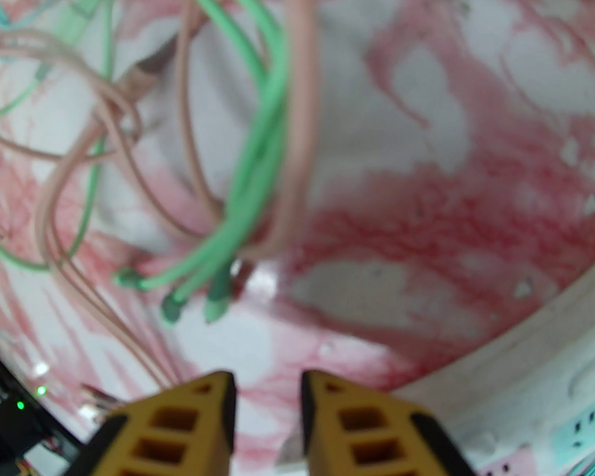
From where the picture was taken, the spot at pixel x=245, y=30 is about 90mm away.
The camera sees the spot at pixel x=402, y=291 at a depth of 101mm.
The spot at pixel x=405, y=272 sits 99mm from the camera.
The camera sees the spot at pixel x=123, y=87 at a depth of 92mm.
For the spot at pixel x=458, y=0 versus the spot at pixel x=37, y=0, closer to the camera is the spot at pixel x=458, y=0.
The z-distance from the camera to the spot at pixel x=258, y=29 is 89mm.
